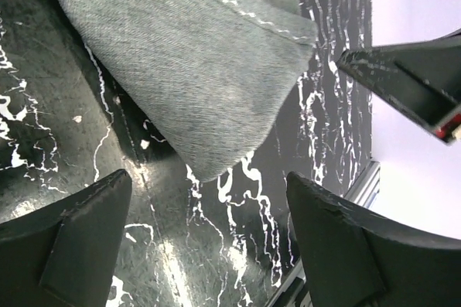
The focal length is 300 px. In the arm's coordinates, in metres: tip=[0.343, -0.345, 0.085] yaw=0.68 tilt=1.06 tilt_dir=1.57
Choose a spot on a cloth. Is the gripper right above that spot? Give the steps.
Cloth: pixel (202, 36)
Spot straight below the gripper: (127, 160)
Gap right in the picture ≈ 0.038 m
Gap up in the picture ≈ 0.080 m
Picture right, in the arm's axes = (cos(yaw), sin(yaw)) = (cos(0.68), sin(0.68)) = (0.778, 0.629)
Picture up, in the arm's axes = (-sin(yaw), cos(yaw)) = (-0.629, 0.778)
Move = gap right * picture right + gap up * picture up = 0.038 * (0.778, 0.629) + 0.080 * (-0.629, 0.778) = (-0.021, 0.086) m
New position = tip + move = (0.343, -0.345) + (-0.021, 0.086) = (0.322, -0.259) m
Length of the move = sqrt((-0.021)^2 + 0.086^2) = 0.089 m
Lined up (within 0.02 m)? 0.089 >= 0.02, so no
